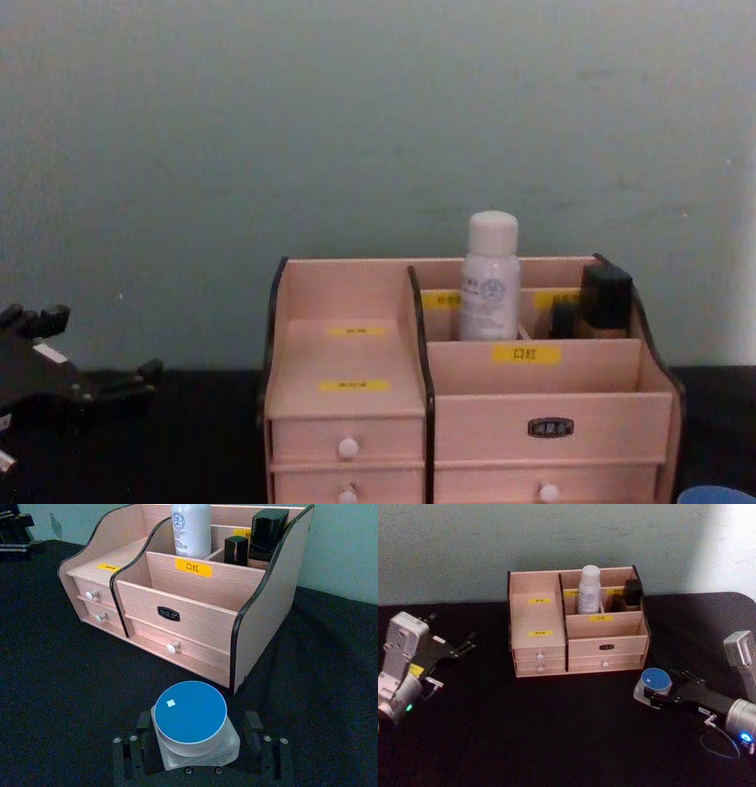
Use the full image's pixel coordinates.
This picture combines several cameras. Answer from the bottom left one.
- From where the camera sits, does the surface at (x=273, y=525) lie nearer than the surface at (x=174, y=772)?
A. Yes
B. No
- B
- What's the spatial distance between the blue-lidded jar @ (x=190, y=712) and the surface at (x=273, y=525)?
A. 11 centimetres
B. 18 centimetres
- B
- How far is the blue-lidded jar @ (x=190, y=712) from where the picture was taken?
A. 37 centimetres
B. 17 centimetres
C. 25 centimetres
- B
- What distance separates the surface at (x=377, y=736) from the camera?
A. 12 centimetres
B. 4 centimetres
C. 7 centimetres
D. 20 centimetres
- D
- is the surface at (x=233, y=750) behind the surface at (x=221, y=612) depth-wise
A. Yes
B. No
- B
